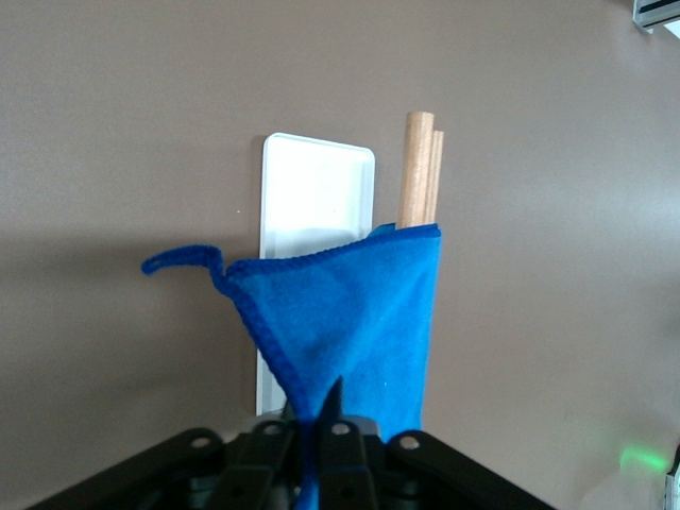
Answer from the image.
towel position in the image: 351,319
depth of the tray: 35.1 cm
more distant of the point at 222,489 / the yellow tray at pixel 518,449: not in view
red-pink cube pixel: no red-pink cube in this image
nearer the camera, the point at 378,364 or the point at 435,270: the point at 378,364
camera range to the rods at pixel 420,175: 24.2 cm
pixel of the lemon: not in the image
